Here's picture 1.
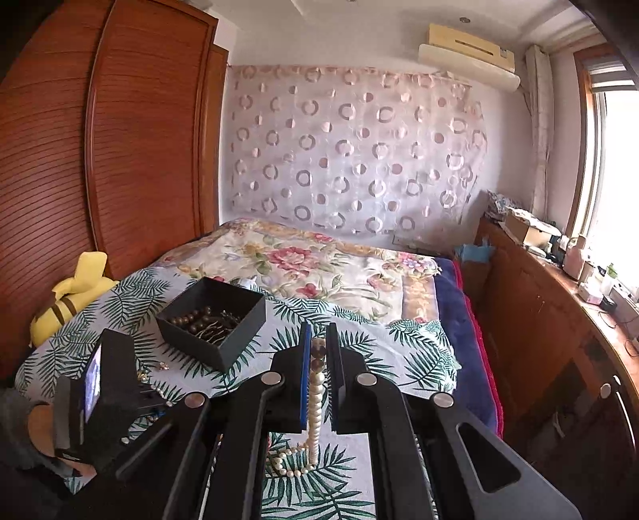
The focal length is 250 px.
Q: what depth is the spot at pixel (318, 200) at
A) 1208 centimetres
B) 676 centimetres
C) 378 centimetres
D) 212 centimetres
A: D) 212 centimetres
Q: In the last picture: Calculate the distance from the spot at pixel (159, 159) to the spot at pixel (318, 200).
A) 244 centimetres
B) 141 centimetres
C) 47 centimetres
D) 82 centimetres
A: B) 141 centimetres
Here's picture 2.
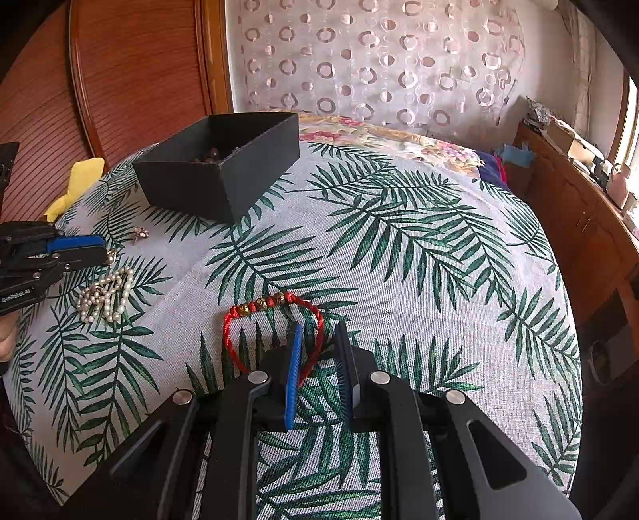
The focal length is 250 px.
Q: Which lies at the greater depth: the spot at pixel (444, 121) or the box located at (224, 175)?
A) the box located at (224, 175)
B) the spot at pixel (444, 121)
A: B) the spot at pixel (444, 121)
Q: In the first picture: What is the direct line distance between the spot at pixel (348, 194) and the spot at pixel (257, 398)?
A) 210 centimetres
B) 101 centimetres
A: A) 210 centimetres
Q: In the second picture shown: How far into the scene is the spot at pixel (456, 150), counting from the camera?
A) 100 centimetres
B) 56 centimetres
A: A) 100 centimetres
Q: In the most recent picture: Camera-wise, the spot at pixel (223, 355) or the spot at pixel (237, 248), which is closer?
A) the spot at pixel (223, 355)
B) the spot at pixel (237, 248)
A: A) the spot at pixel (223, 355)
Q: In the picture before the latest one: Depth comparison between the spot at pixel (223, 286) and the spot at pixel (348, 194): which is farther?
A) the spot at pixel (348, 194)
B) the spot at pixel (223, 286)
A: A) the spot at pixel (348, 194)
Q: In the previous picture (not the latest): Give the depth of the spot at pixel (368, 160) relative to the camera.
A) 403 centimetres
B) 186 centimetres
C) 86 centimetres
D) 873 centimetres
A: B) 186 centimetres
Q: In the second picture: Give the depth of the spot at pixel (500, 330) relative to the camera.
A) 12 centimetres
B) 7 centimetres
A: A) 12 centimetres
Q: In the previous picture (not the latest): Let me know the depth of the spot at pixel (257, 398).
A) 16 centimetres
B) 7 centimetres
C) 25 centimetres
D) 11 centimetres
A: B) 7 centimetres
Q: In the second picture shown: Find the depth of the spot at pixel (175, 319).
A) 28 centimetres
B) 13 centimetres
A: B) 13 centimetres
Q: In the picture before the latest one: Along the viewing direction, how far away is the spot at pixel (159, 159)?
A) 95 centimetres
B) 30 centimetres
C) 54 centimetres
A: A) 95 centimetres
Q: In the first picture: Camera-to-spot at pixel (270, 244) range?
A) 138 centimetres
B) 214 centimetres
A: A) 138 centimetres
